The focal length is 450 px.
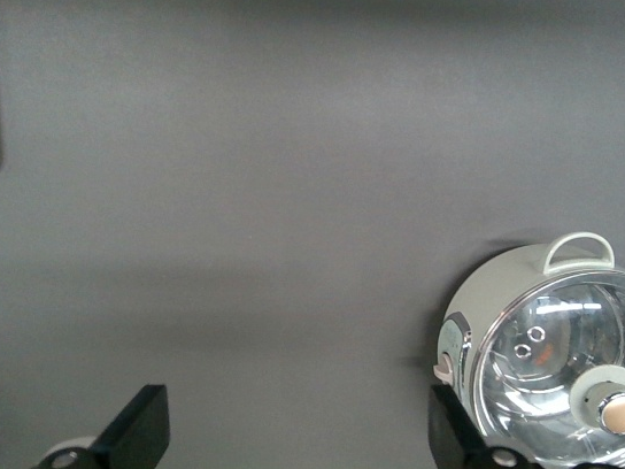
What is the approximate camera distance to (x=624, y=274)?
0.434 metres

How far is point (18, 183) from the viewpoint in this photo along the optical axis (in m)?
0.554

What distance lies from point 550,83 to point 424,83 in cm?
15.1

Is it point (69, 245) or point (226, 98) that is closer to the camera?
point (226, 98)

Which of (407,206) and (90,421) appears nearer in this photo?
(407,206)

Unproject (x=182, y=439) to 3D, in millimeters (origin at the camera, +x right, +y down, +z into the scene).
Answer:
(-182, 286, 613)

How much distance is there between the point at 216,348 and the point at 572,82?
0.553 m

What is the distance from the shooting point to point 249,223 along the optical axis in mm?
559

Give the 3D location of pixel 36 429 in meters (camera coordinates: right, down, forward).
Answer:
(-0.385, 0.271, 0.613)

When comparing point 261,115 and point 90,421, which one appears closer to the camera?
point 261,115

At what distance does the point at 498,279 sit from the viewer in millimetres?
490

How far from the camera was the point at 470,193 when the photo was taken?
1.796 ft

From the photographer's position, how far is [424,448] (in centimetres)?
61.1

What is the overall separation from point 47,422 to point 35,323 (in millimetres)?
145

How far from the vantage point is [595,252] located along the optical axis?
558 mm

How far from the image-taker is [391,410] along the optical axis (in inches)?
23.68

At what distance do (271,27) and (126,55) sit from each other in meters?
0.174

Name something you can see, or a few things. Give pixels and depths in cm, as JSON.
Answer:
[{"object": "cooker", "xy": [569, 362], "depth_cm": 47.9}]
